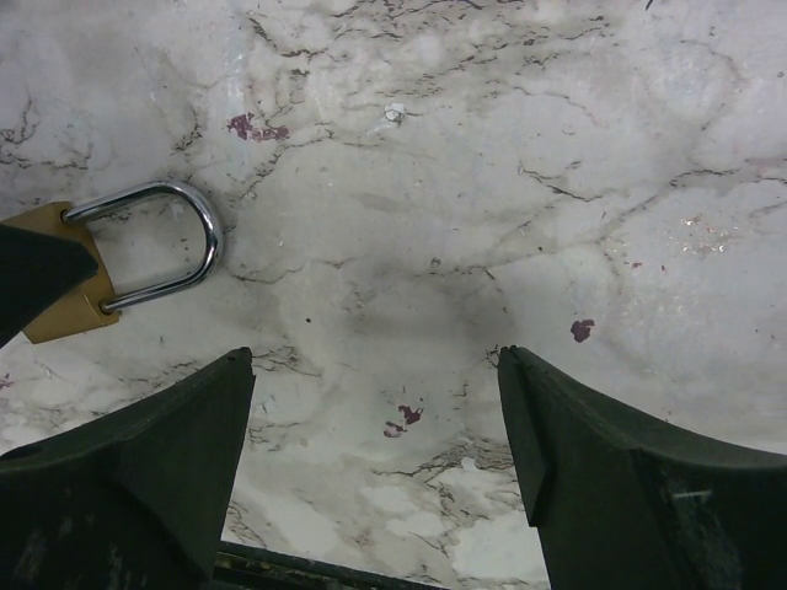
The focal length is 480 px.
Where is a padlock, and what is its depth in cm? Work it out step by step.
Pixel: (91, 306)
Edge pixels: (102, 199), (129, 306)
Span in the image = √((129 - 102)² + (306 - 199)²) = 110 px
Actual span ≈ 4.8 cm
Distance from the camera = focal length × actual span / span in the image = 480 × 4.8 / 110 = 20.9 cm
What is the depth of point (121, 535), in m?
0.080
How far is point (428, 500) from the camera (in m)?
0.219
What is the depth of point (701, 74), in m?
0.149
